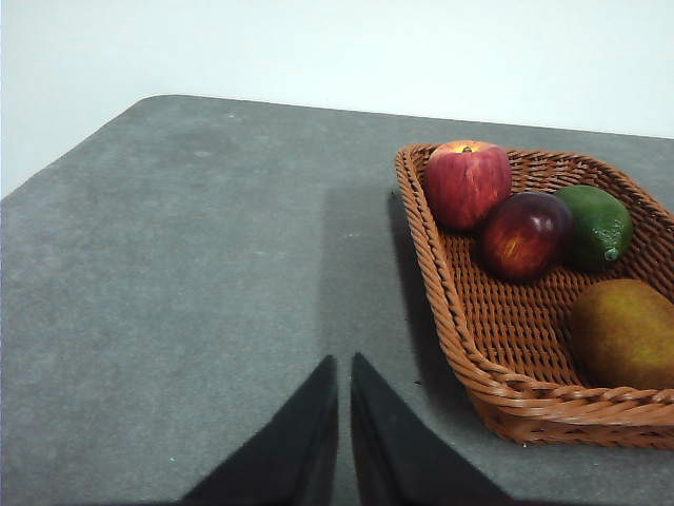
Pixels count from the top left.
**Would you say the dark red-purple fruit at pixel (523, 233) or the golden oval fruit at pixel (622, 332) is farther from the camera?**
The dark red-purple fruit.

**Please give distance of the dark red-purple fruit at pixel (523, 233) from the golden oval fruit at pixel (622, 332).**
About 9.2 cm.

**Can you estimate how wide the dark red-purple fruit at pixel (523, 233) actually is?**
About 6.7 cm.

